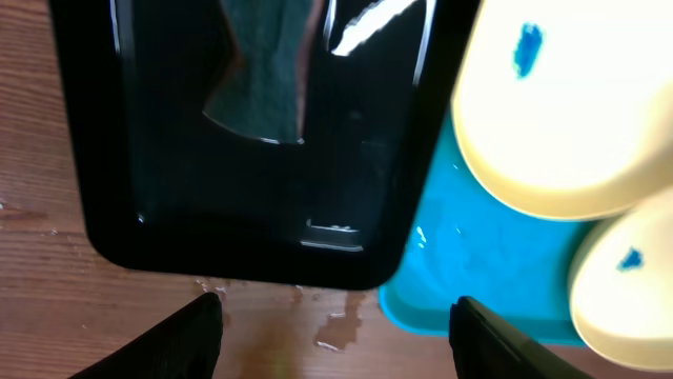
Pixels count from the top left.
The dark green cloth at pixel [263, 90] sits 125 millimeters from the gripper's fingertips.
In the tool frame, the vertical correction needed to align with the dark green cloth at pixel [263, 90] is 41 millimeters up.
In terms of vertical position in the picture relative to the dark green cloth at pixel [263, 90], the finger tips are further down.
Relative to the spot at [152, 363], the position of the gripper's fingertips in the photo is higher.
